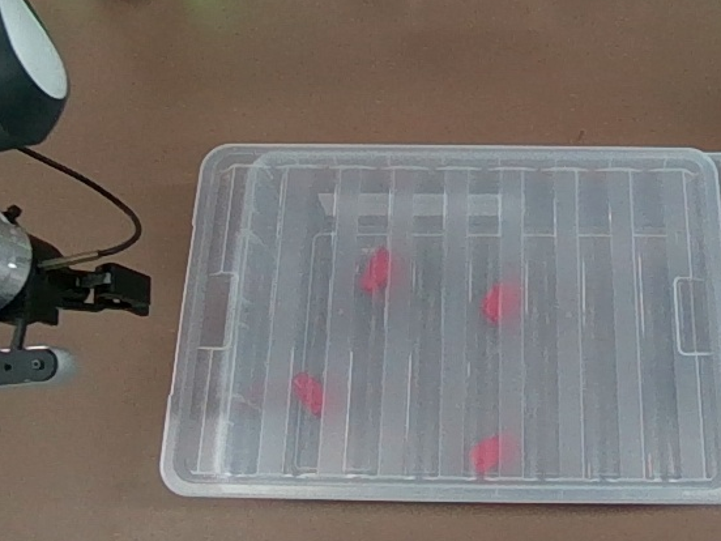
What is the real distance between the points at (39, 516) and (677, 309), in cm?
79.1
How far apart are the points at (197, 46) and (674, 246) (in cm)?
76.6
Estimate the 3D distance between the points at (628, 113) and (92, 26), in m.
0.80
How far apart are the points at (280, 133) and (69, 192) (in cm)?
29.7
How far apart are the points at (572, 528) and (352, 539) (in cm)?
26.1
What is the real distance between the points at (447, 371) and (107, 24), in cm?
79.7
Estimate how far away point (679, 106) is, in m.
1.22
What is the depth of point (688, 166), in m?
0.98
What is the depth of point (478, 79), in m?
1.24
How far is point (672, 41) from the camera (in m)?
1.26
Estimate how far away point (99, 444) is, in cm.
106.3
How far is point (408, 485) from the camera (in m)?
0.85
